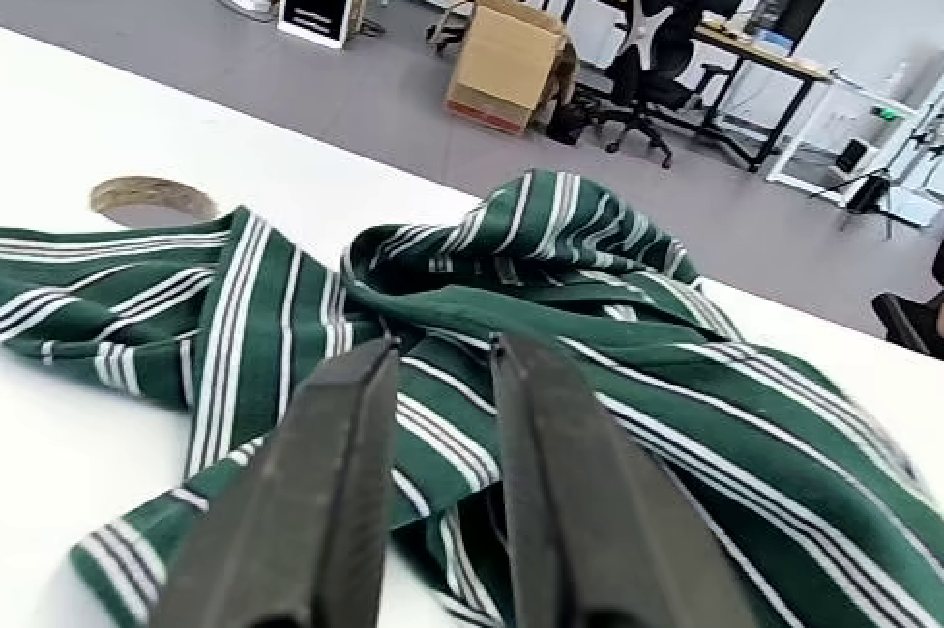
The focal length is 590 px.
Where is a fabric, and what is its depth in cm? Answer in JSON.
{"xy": [204, 319], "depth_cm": 20.5}
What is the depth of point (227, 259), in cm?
22.8
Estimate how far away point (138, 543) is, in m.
0.152
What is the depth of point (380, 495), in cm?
7.3
